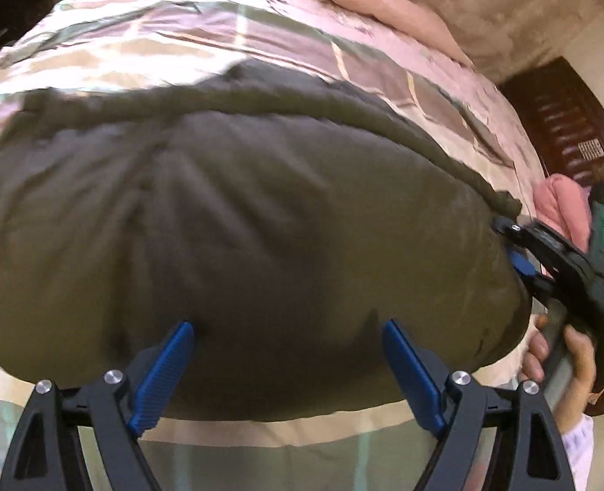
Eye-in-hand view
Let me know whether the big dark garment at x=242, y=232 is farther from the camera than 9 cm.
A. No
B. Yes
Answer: B. Yes
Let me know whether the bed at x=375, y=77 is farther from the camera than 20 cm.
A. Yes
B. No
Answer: A. Yes
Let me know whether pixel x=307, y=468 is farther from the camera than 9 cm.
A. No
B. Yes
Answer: B. Yes
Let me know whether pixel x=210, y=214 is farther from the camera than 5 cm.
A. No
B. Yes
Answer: B. Yes
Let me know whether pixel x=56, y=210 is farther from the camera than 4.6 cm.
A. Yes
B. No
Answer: A. Yes
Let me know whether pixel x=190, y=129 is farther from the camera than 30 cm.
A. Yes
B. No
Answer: B. No
